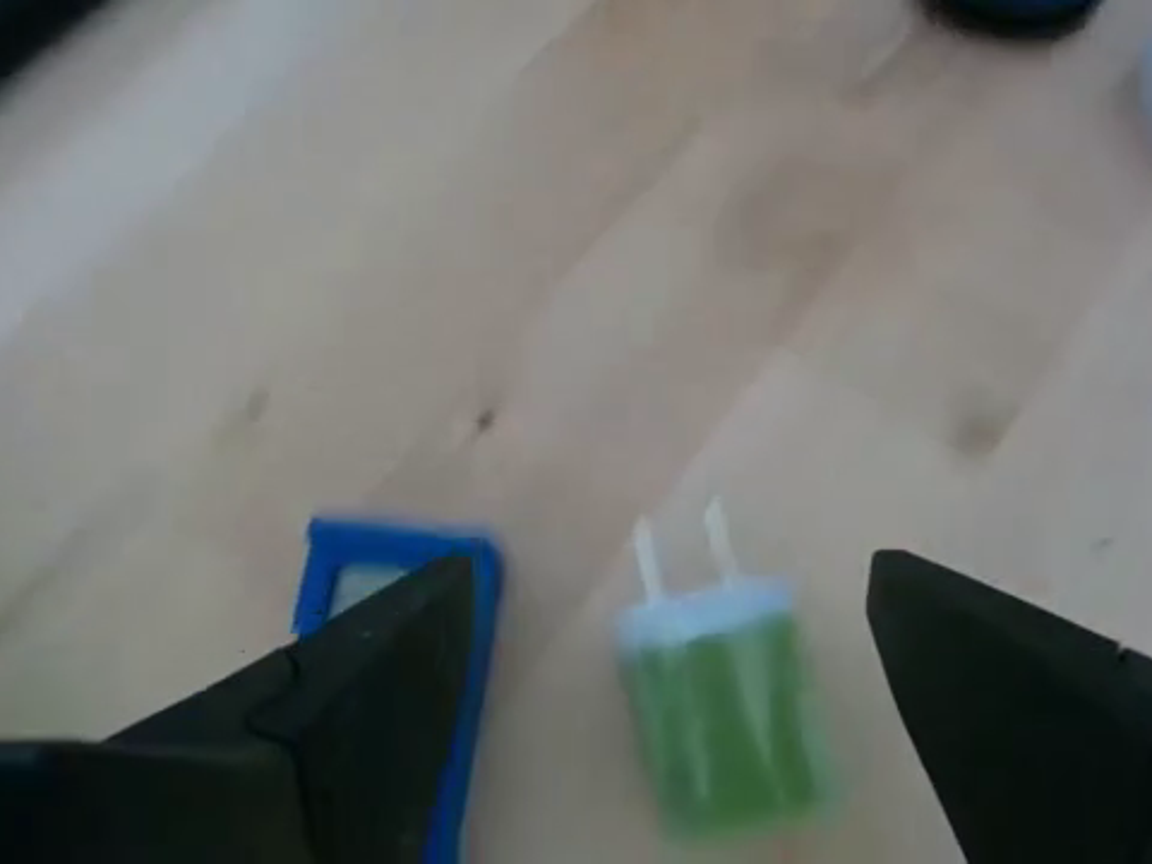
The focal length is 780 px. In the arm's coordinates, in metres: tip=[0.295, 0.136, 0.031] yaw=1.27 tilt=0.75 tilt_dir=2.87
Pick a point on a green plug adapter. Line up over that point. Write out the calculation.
Green plug adapter: pixel (718, 697)
Going straight down, the gripper lands at: (663, 601)
Gap right in the picture ≈ 0.008 m
Gap up in the picture ≈ -0.014 m
Picture right, in the arm's axes = (cos(yaw), sin(yaw)) = (cos(1.27), sin(1.27)) = (0.296, 0.955)
Picture up, in the arm's axes = (-sin(yaw), cos(yaw)) = (-0.955, 0.296)
Move = gap right · picture right + gap up · picture up = 0.008 · (0.296, 0.955) + (-0.014) · (-0.955, 0.296) = (0.016, 0.003) m
Goal = tip + move = (0.295, 0.136) + (0.016, 0.003) = (0.311, 0.139) m
Length of the move = √(0.016² + 0.003²) = 0.016 m
Lined up before the move (within 0.02 m)? 0.016 < 0.02, so yes
